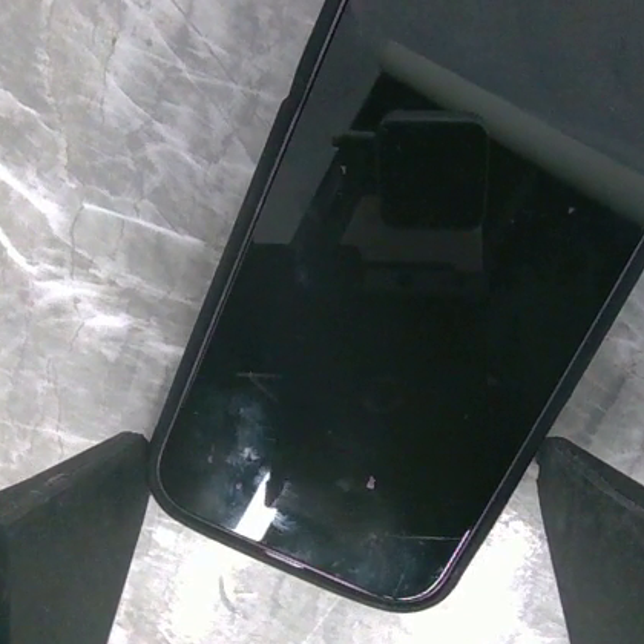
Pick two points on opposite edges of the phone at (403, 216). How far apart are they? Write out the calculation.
Actual size: about 7.9 cm
Endpoints: (269, 140), (605, 332)
Size in pixels = sqrt((605 - 269)^2 + (332 - 140)^2) = 387 px
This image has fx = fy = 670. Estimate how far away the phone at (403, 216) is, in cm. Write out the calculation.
Distance from the camera = focal length * actual size / size in pixels = 670 * 7.9 / 387 = 13.7 cm
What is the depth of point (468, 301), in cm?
13.6
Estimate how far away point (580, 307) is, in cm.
13.6
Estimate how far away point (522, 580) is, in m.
0.162
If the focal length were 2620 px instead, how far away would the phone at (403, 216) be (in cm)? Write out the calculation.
Distance from the camera = focal length * actual size / size in pixels = 2620 * 7.9 / 387 = 53.5 cm
